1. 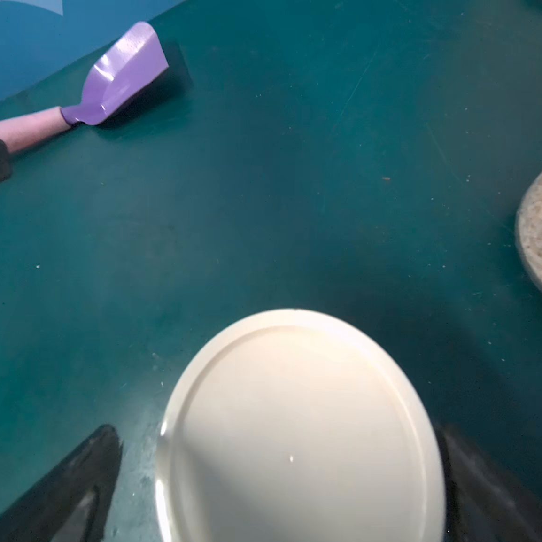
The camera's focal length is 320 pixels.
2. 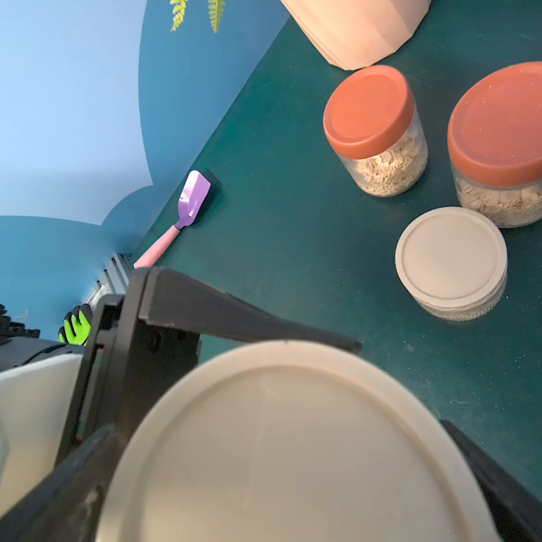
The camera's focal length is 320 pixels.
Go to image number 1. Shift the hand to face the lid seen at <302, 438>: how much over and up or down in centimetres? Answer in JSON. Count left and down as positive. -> {"left_cm": -0.9, "down_cm": -1.2}
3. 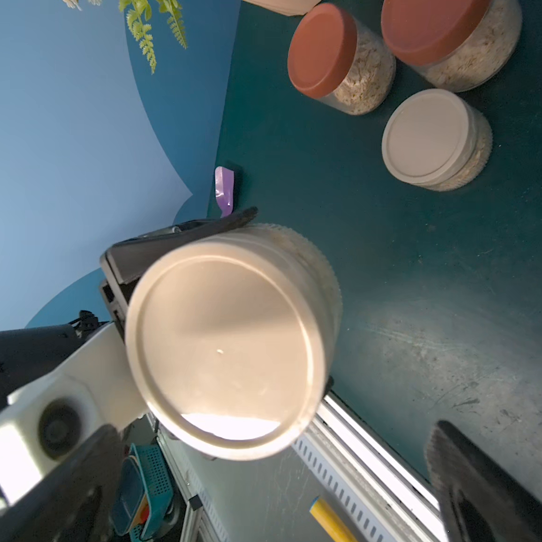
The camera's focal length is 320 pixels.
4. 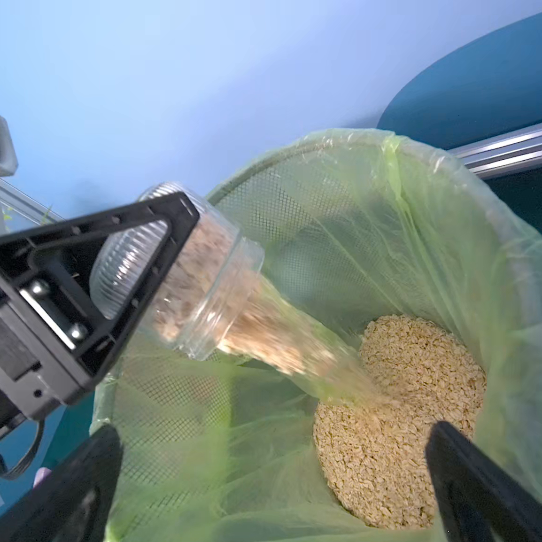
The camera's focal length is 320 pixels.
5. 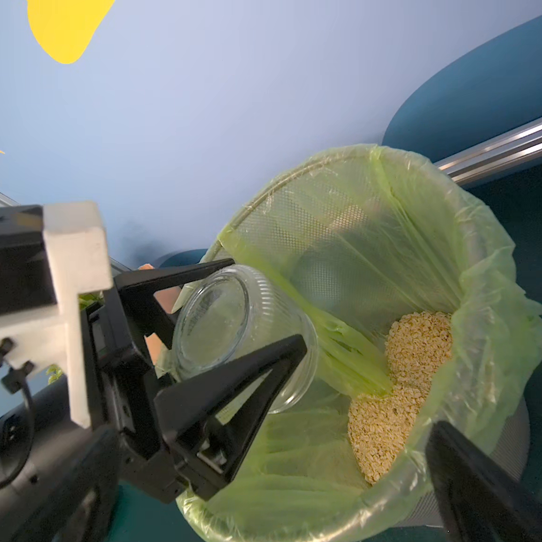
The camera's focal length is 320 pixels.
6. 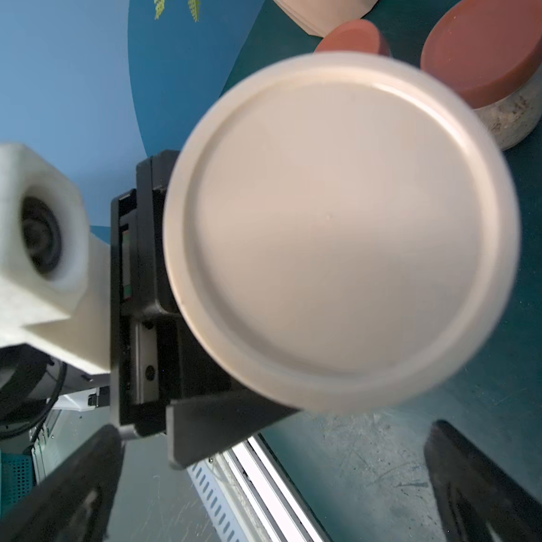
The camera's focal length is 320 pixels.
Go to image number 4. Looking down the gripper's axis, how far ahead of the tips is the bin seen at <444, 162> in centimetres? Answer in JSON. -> {"answer_cm": 10.5}
